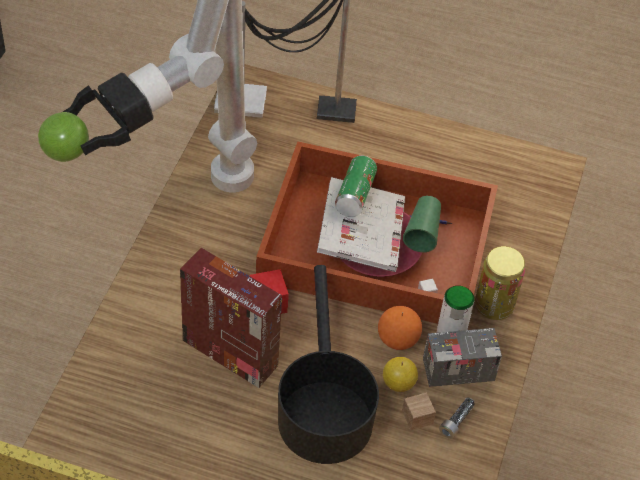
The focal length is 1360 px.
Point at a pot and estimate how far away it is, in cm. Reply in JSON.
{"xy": [326, 396], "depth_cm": 238.3}
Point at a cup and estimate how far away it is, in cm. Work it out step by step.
Pixel: (423, 225)
Edges: (418, 251), (426, 196)
Size in the image = sqrt((426 - 418)**2 + (251 - 196)**2) = 56 px
Real size ~ 10.7 cm
Depth = focal length * real size / size in the image = 1360 * 10.7 / 56 = 259.9 cm
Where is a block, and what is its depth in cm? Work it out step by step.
Pixel: (418, 411)
Edges: (414, 396), (423, 426)
Size in the image = sqrt((423 - 414)**2 + (426 - 396)**2) = 31 px
Real size ~ 5.4 cm
Depth = focal length * real size / size in the image = 1360 * 5.4 / 31 = 236.9 cm
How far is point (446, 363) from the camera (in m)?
2.359
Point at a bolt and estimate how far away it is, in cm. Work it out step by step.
Pixel: (456, 419)
Edges: (443, 435), (472, 399)
Size in the image = sqrt((472 - 443)**2 + (435 - 399)**2) = 46 px
Real size ~ 8.2 cm
Depth = focal length * real size / size in the image = 1360 * 8.2 / 46 = 242.4 cm
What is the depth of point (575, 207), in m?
3.620
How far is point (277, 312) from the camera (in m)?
2.279
